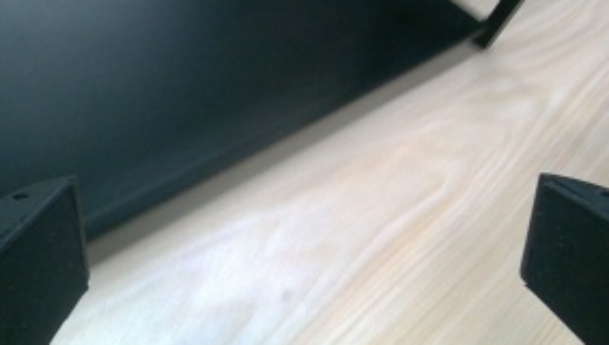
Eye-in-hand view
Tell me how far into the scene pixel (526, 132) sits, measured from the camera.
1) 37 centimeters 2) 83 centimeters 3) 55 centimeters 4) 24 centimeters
4) 24 centimeters
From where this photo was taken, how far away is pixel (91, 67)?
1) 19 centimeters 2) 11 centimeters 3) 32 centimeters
1) 19 centimeters
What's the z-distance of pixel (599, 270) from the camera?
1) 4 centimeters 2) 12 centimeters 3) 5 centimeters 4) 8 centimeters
4) 8 centimeters
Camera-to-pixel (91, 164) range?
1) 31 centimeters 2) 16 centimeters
2) 16 centimeters
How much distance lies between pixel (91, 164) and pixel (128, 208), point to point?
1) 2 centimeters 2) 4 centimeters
1) 2 centimeters
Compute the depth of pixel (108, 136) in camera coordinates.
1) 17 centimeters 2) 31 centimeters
1) 17 centimeters
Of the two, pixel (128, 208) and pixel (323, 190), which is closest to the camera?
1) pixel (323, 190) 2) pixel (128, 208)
2) pixel (128, 208)
